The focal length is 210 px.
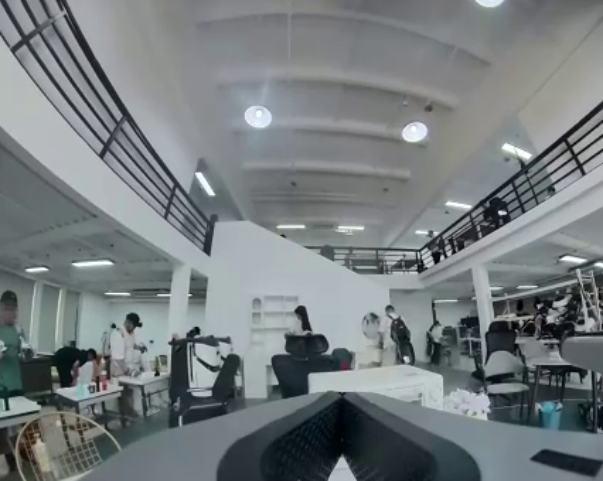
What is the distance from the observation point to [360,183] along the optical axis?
752.9cm

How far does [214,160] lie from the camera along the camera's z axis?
548.9cm

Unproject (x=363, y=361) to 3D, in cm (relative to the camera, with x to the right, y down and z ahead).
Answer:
(118.3, 240.5, 366.5)

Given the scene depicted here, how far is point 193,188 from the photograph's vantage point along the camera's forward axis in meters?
7.230

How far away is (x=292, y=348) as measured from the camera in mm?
1471

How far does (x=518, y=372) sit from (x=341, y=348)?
3251 millimetres

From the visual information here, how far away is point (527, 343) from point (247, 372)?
16.038 feet

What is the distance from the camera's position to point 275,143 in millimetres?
6450

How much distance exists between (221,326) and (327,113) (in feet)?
19.046

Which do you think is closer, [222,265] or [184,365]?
[184,365]

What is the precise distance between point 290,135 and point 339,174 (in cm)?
208.2

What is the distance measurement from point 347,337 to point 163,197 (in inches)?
178.37

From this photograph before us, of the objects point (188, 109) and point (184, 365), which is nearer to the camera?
point (184, 365)

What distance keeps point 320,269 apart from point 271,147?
13.760ft

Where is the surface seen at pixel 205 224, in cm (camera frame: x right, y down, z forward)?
(-246.4, -46.7, 552.1)

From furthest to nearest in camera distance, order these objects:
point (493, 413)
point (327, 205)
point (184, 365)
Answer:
point (327, 205) > point (184, 365) > point (493, 413)

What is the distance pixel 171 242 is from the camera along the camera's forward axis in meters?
3.544

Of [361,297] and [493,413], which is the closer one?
[493,413]

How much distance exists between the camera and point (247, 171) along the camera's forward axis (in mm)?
7262

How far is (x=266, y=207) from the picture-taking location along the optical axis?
8.975m

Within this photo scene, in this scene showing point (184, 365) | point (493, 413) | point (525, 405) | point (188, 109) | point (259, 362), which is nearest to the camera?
point (525, 405)

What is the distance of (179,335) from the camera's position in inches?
124.45

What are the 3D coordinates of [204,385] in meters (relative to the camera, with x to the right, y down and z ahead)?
(-1.555, 2.080, 2.675)
